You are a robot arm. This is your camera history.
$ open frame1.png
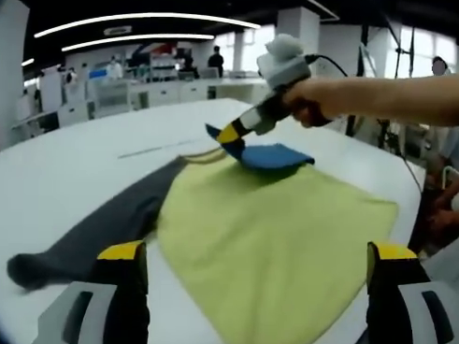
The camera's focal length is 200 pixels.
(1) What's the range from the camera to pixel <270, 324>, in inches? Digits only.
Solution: 5.8
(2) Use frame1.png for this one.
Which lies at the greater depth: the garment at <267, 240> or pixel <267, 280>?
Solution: garment at <267, 240>
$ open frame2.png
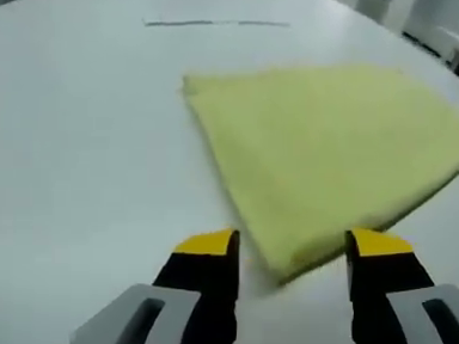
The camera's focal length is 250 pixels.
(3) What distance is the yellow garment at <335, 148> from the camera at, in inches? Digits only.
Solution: 8.4
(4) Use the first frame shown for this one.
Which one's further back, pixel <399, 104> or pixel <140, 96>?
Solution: pixel <140, 96>
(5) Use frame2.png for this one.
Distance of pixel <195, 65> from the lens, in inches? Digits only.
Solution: 11.8
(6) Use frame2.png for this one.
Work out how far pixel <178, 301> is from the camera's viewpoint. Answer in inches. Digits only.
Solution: 2.7
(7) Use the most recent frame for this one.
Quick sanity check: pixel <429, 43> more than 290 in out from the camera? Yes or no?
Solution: No.
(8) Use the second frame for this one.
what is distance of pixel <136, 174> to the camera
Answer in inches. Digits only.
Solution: 7.3
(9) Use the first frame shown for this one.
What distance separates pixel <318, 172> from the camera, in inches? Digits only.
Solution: 15.9
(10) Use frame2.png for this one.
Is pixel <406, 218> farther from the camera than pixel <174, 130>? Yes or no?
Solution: No.
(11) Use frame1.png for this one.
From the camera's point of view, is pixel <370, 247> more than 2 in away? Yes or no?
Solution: Yes.
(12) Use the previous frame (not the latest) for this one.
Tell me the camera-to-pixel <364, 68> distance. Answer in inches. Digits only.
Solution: 25.7
